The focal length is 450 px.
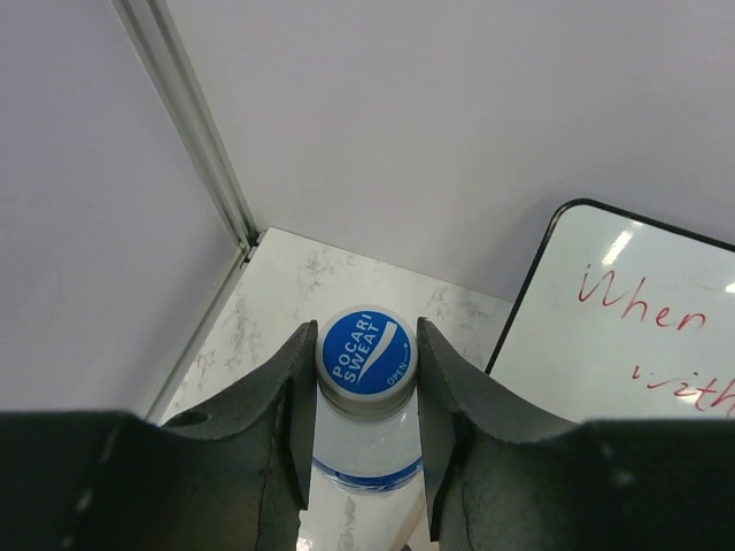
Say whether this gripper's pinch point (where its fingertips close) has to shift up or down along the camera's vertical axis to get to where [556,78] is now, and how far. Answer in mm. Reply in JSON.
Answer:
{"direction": "up", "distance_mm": 163}

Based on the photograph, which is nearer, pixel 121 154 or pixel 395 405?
pixel 395 405

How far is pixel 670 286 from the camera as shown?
1.259ft

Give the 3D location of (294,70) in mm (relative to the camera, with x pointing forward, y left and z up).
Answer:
(407, 72, 188)

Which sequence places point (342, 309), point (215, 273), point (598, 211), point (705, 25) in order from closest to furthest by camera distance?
point (705, 25) < point (598, 211) < point (342, 309) < point (215, 273)

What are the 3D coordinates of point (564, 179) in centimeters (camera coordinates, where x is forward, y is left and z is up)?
(40.3, -17.1, 8.8)

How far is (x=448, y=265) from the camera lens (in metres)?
0.593

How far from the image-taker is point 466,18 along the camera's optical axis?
0.312m

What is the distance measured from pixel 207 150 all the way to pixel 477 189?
312 millimetres

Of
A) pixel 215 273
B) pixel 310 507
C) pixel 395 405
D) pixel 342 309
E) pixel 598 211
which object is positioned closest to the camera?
pixel 395 405

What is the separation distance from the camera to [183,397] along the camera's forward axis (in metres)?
0.555

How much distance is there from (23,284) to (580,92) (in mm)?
471

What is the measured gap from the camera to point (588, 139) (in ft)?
1.179

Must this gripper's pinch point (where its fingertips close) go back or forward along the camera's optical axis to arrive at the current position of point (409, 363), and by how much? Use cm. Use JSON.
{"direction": "back", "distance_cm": 2.4}

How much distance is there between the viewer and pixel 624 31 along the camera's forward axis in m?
0.284

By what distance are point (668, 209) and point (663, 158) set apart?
0.059 m

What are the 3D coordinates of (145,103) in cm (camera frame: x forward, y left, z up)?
(43.9, 22.5, 17.1)

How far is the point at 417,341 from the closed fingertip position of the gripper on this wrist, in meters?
0.018

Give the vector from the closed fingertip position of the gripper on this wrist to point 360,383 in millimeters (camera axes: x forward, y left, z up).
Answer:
(-28, 2, -10)

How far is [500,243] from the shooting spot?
0.516m

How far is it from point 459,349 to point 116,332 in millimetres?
410

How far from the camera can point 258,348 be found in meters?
0.586

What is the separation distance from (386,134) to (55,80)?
0.902ft

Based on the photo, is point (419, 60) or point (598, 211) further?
point (598, 211)

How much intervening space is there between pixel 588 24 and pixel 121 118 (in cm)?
39.8

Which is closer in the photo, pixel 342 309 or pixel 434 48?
pixel 434 48

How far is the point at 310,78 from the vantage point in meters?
0.408
